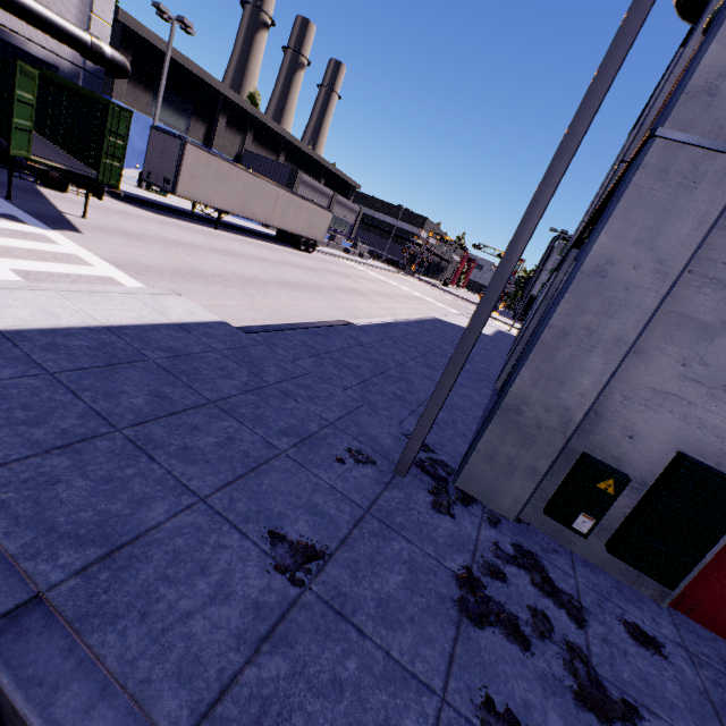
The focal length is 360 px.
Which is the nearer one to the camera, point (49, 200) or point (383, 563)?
point (383, 563)

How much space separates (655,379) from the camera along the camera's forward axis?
440 centimetres

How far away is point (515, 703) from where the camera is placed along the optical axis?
9.21 ft

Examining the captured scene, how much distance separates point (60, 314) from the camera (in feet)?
17.8

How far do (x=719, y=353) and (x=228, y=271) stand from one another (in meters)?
13.5

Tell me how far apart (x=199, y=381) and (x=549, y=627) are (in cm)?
512

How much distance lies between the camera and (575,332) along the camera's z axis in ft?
14.7

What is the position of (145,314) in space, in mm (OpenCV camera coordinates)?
(-3955, -878, 6609)

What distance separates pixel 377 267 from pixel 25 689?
51936 millimetres

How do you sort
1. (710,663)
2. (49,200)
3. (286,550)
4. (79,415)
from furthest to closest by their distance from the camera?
(49,200)
(710,663)
(79,415)
(286,550)

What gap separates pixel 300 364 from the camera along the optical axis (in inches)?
288

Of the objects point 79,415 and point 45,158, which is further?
point 45,158

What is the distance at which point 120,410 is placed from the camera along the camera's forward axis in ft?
13.4

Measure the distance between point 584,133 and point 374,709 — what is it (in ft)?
17.3

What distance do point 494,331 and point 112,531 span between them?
3041 centimetres

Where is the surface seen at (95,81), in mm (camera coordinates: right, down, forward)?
(-14201, -14985, 19297)

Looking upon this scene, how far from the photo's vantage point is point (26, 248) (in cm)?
794

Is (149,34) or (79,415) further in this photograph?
(149,34)

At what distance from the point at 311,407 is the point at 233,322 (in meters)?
4.10

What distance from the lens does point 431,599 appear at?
338 centimetres

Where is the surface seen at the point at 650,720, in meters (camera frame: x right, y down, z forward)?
(2.48, 3.08, 3.13)

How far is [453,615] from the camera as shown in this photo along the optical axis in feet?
10.9

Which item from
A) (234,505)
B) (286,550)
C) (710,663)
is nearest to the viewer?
(286,550)
